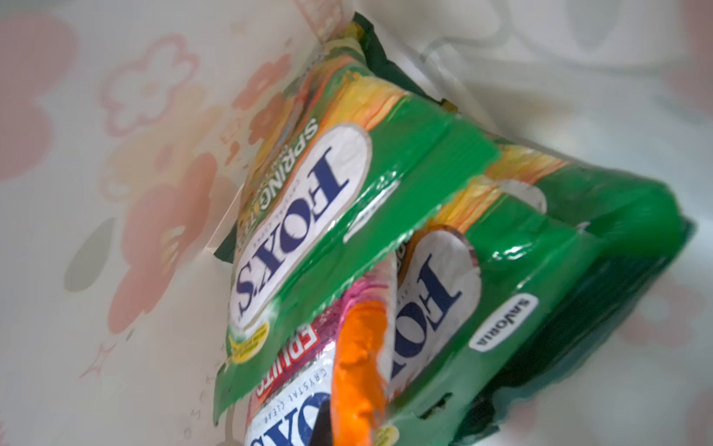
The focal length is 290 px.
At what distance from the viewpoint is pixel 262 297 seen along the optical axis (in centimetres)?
11.9

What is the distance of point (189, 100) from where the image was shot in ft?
0.397

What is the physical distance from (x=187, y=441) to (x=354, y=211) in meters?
0.155

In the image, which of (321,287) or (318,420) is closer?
(318,420)

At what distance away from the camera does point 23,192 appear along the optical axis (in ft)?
0.274

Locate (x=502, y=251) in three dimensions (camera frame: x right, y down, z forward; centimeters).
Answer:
(5.3, 1.0, 10.9)

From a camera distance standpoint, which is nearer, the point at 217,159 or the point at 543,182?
the point at 543,182

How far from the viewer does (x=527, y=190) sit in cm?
12.8

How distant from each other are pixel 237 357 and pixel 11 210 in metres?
0.089

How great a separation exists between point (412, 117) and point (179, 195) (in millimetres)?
124

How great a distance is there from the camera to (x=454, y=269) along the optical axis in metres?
0.114

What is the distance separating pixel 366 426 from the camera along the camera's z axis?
0.216 ft

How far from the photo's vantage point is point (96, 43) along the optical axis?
82 mm

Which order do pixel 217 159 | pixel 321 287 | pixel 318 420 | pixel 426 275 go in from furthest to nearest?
pixel 217 159 → pixel 426 275 → pixel 321 287 → pixel 318 420

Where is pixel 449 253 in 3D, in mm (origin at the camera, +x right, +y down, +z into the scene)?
(36, 12, 117)

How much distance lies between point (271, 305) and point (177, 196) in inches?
3.17

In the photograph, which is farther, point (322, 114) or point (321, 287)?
point (322, 114)

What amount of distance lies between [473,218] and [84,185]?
0.471 feet

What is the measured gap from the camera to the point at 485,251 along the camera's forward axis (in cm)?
11.1

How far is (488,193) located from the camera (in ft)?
0.385

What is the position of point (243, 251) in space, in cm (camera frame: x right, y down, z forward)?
(-5.6, 1.4, 13.8)

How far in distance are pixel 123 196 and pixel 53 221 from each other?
0.99 inches

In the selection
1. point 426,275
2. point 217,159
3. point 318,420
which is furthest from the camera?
point 217,159
